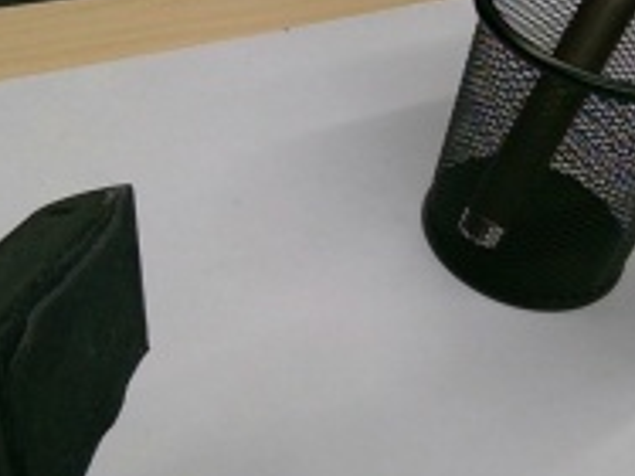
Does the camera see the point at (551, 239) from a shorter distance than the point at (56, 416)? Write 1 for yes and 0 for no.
0
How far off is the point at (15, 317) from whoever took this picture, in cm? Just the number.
7.2
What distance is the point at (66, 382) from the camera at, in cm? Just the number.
8.0
